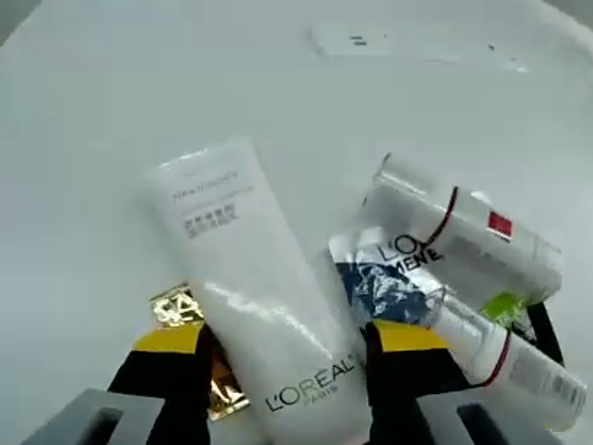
* **depth reading for point <519, 247> (centimeters):** 12.4
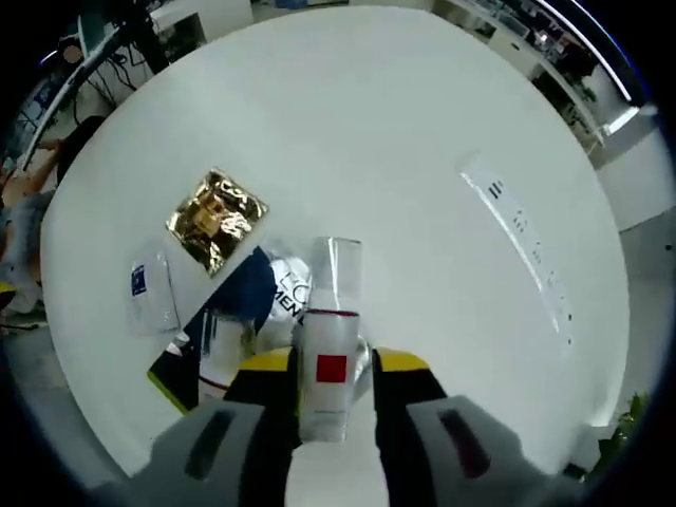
* **depth reading for the long white pack at <519, 244> (centimeters):** 15.7
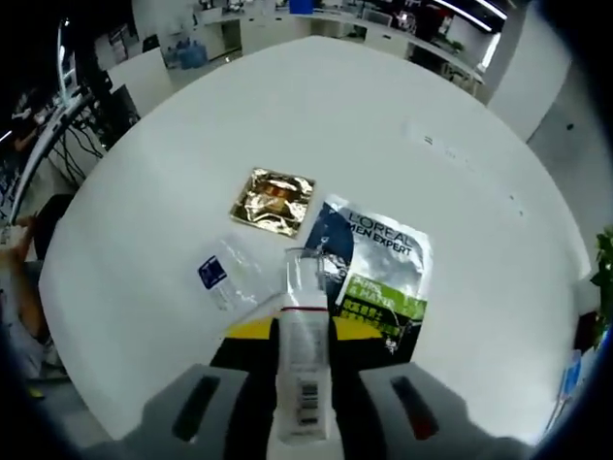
* **depth reading for the small bottle at <304, 372> (centimeters):** 8.3
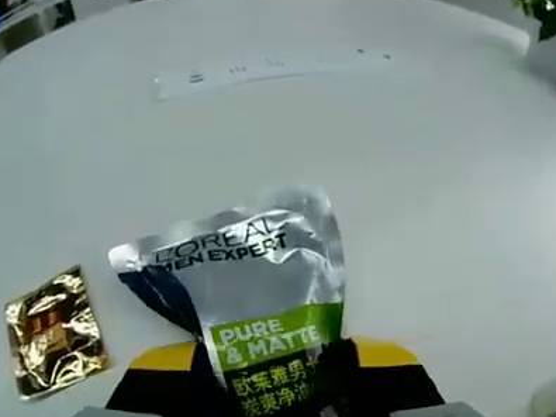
* **depth reading for the white bench at <462, 178> (centimeters):** 19.3
